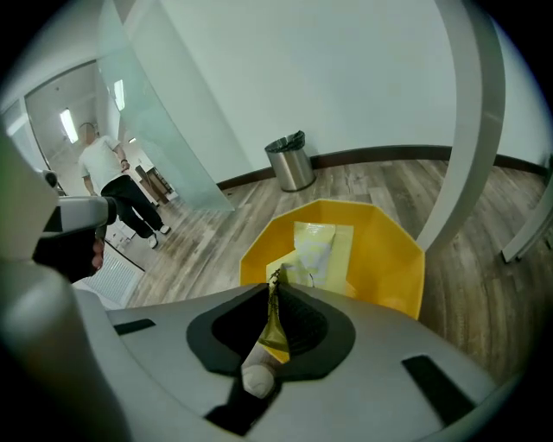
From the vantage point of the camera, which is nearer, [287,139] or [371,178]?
[371,178]

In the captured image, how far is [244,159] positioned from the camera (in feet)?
3.417

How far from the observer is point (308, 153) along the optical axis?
2.761 ft

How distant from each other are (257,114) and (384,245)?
3.221 feet

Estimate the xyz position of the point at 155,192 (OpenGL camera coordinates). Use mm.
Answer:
(-3238, 677, -2782)

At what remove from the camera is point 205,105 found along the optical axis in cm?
75.9

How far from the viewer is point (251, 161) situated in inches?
40.96

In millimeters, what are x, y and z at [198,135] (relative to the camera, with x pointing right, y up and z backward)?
(-708, 756, -983)

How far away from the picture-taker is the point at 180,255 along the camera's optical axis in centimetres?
82.2

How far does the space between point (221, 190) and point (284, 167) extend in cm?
94.5

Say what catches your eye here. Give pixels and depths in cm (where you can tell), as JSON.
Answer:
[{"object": "pale yellow packet", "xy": [315, 249]}, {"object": "round steel bin", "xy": [289, 162], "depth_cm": 67.7}, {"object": "thin yellow-green wrapper", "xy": [275, 321]}, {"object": "person", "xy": [107, 186]}, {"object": "frosted glass panel", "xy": [155, 113]}]

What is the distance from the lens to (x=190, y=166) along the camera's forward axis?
762 millimetres

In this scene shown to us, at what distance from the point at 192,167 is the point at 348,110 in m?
1.040

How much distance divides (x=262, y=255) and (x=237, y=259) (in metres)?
0.431

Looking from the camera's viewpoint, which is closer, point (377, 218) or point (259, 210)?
point (377, 218)

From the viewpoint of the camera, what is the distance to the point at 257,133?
2.771 feet

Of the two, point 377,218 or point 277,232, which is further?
point 277,232

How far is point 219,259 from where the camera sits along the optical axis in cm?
64.0
